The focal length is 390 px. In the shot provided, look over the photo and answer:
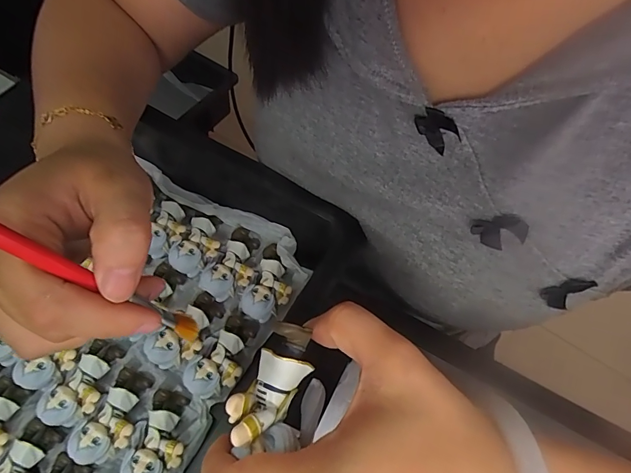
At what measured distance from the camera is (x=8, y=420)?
28.1 cm

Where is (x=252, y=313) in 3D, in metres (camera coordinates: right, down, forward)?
(-0.051, 0.062, 0.314)

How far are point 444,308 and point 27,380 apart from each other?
294 millimetres

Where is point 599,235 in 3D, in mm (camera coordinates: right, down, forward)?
(125, -1, 175)

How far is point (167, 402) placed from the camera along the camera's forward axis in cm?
28.9

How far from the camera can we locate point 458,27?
180mm

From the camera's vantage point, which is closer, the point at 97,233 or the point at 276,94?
the point at 97,233

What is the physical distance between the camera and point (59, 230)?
0.140 meters

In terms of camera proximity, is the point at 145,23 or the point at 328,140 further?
the point at 145,23

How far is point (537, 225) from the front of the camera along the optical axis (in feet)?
0.599

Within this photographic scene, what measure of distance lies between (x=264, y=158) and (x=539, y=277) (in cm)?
19.7

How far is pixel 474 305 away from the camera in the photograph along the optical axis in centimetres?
22.7

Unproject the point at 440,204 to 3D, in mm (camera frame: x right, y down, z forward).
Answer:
(64, -17, 203)

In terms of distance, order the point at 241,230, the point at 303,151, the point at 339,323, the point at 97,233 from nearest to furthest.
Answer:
1. the point at 97,233
2. the point at 339,323
3. the point at 303,151
4. the point at 241,230

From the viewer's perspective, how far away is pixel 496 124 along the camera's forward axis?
0.598 feet

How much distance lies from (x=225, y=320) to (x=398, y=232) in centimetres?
17.3

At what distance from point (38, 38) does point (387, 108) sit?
0.240 metres

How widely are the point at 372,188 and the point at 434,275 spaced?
0.062 m

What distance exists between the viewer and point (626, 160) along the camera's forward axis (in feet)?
0.505

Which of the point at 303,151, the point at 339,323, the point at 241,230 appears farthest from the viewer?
the point at 241,230

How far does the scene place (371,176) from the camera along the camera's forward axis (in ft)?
0.757
